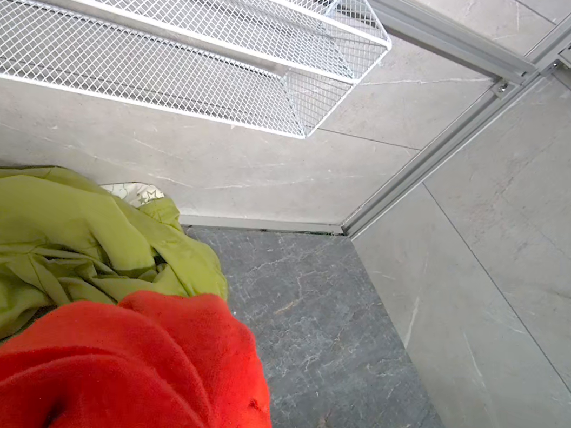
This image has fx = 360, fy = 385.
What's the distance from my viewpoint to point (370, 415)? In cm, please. 65.0 cm
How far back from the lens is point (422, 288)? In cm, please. 85.0 cm
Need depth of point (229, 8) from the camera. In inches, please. 16.1 in
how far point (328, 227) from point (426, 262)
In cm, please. 20.9 cm
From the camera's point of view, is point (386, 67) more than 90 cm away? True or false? False
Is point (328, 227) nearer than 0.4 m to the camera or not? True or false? False
